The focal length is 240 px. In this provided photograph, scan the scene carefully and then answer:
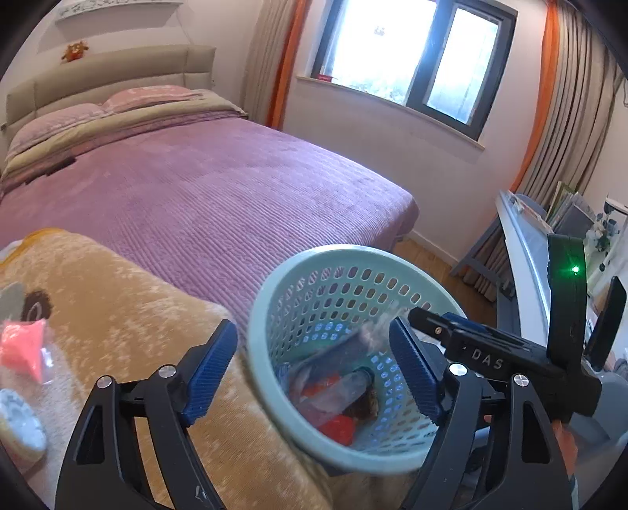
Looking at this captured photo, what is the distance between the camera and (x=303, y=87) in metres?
1.748

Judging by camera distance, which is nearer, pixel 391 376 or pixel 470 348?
pixel 470 348

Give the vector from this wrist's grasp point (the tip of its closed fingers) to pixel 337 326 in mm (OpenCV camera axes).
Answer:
(40, 80, 270)

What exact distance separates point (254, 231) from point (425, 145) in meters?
1.470

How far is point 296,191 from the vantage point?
768 mm

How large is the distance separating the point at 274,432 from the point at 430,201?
1793mm

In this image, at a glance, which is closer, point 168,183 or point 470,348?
point 470,348

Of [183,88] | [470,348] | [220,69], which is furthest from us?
[220,69]

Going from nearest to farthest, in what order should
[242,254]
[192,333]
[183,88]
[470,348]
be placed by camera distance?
1. [470,348]
2. [192,333]
3. [242,254]
4. [183,88]

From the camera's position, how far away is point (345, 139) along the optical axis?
177.3 cm

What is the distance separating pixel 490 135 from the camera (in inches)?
43.93

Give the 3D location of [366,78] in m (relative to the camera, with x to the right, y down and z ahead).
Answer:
(0.422, -1.475, 1.524)

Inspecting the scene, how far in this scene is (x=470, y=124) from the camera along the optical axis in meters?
1.216

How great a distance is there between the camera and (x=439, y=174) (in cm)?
146.5

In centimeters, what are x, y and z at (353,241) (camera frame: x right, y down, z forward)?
(10.6, -5.0, 65.7)

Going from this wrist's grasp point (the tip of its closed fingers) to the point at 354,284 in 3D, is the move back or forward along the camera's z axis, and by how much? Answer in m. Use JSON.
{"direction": "forward", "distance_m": 0.216}

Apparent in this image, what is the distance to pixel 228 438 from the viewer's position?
0.107 metres

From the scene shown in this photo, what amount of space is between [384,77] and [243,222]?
174.8cm

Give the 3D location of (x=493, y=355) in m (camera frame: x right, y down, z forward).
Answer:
(0.106, 0.057, 0.105)

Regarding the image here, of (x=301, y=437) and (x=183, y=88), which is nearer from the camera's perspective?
(x=301, y=437)

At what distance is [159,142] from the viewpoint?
0.903m

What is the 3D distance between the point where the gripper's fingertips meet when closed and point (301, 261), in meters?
0.139

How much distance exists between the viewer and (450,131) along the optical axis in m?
1.282

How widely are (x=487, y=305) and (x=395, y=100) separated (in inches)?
67.22

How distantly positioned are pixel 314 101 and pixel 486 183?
4.960ft

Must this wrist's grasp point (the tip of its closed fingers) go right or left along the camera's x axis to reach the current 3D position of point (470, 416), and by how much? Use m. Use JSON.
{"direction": "right", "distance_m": 0.047}

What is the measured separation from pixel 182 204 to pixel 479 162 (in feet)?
5.537
